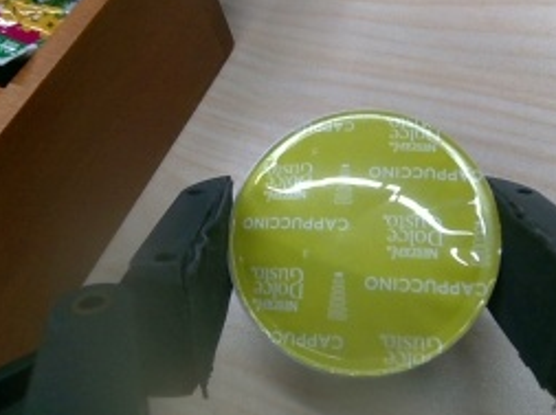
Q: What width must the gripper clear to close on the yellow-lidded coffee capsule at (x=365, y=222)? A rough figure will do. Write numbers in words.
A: Four centimetres
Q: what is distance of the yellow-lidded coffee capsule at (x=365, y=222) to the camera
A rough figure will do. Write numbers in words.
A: Eight centimetres
